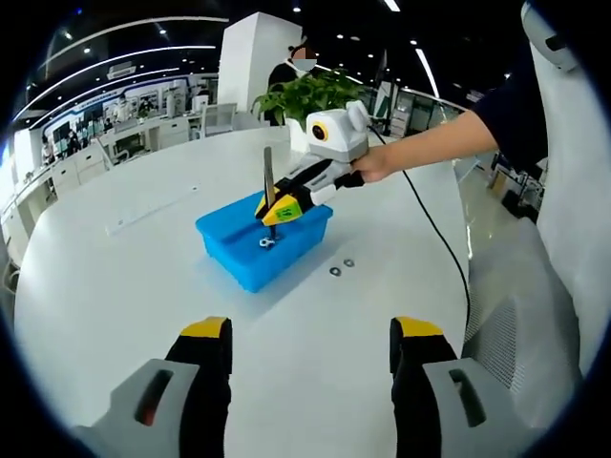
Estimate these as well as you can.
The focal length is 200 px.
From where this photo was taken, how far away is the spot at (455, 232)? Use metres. 0.394
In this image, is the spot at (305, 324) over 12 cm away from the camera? Yes.
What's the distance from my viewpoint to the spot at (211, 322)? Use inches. 3.5
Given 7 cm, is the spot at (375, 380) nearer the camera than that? No.
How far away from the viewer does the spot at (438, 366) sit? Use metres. 0.054
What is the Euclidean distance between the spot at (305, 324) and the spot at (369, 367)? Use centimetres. 8.5
